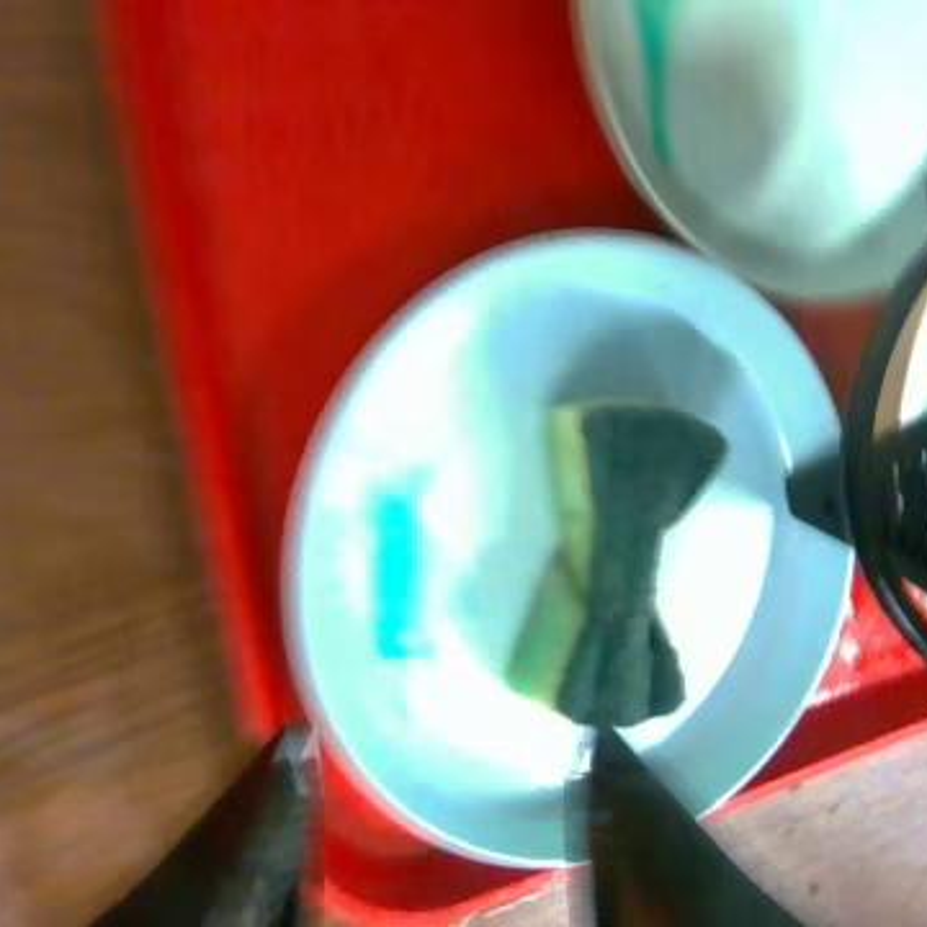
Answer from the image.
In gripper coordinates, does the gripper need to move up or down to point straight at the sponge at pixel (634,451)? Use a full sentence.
For pointing at the sponge at pixel (634,451), the required vertical shift in the tool frame is down.
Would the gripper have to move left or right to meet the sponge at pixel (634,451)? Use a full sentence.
The sponge at pixel (634,451) lies to the gripper's right.
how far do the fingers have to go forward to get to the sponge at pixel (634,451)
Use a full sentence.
Depth-wise, along the approach, the sponge at pixel (634,451) lies in front of the fingers by 17.4cm.
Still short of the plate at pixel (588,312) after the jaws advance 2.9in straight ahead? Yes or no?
yes
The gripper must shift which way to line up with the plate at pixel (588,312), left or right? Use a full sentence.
The side of the gripper that the plate at pixel (588,312) is on is the right.
